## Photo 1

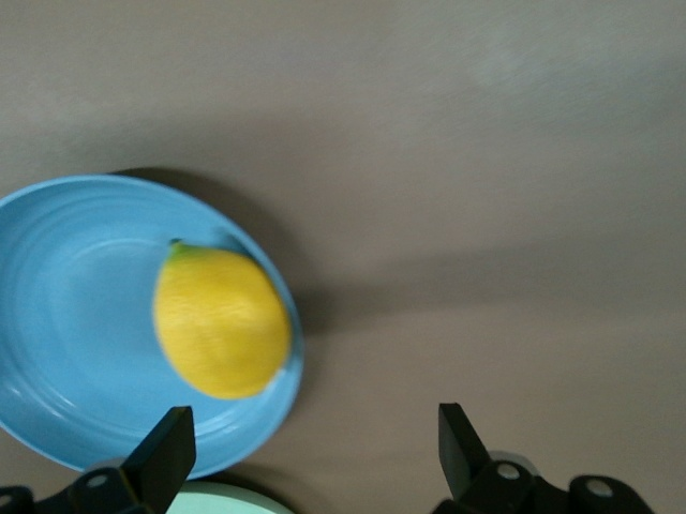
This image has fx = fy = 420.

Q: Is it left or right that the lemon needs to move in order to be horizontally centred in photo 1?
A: Right.
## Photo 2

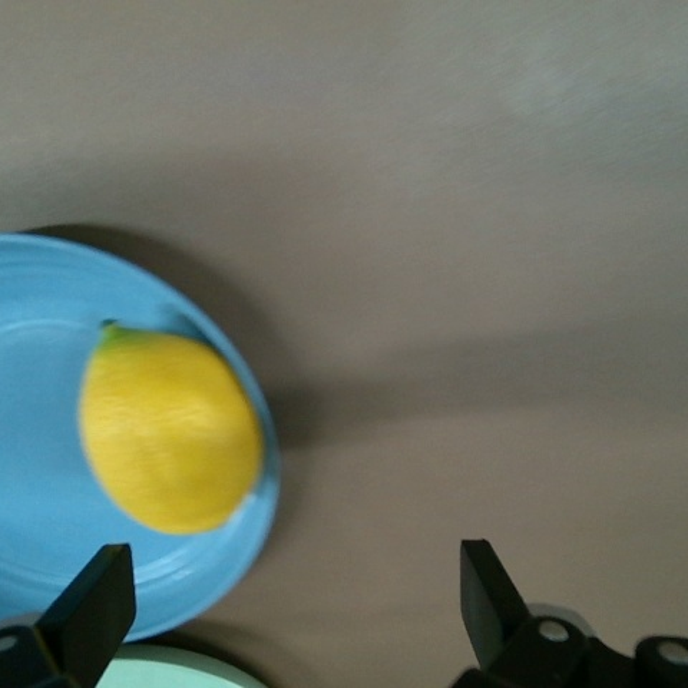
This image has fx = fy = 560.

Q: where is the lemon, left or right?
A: Left.
